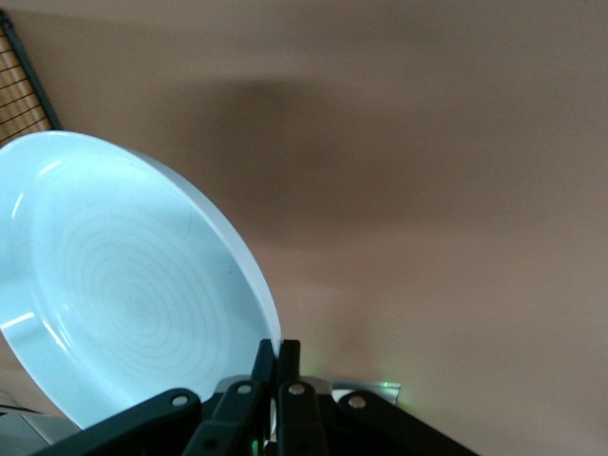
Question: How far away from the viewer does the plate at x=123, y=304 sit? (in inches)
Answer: Maybe 7.5 inches.

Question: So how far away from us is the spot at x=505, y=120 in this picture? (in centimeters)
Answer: Estimated at 34.8 centimeters.

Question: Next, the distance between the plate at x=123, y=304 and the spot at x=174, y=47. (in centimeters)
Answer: Somewhere around 25.6 centimeters.

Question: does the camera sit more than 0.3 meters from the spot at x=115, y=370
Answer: Nope

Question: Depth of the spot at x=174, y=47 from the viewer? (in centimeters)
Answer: It's about 33.8 centimeters away.

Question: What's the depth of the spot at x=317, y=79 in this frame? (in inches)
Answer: Approximately 13.5 inches.

